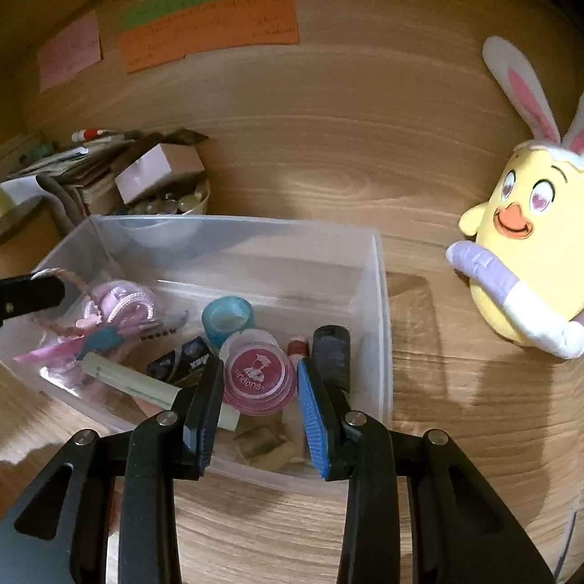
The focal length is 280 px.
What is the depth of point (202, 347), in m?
0.195
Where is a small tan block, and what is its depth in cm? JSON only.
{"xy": [263, 445], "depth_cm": 14.4}
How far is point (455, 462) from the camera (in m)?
0.051
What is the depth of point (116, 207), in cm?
27.5
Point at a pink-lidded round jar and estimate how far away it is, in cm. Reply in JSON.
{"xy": [259, 378], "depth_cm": 11.5}
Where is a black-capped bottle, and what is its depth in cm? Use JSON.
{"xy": [331, 355], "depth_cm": 16.4}
